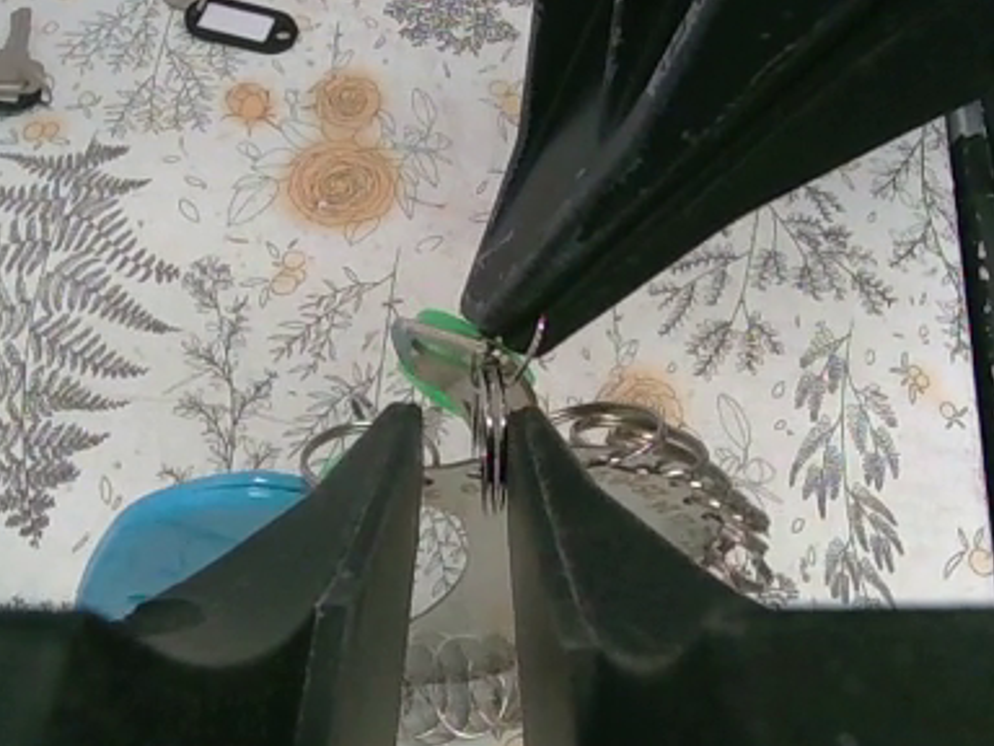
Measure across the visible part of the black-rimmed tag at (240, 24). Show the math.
Real size ≈ 4.8 cm
Opposite edges: (184, 12), (296, 36)
Size in pixels = √((296 - 184)² + (36 - 12)²) = 115 px
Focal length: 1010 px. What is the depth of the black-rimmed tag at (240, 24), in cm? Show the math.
Distance = focal length × real size / size in pixels = 1010 × 4.8 / 115 = 42.2 cm
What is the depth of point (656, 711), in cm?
4.2
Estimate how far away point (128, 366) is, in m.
0.338
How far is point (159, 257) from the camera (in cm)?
36.1
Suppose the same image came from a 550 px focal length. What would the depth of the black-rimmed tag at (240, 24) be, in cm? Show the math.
Distance = focal length × real size / size in pixels = 550 × 4.8 / 115 = 23.0 cm
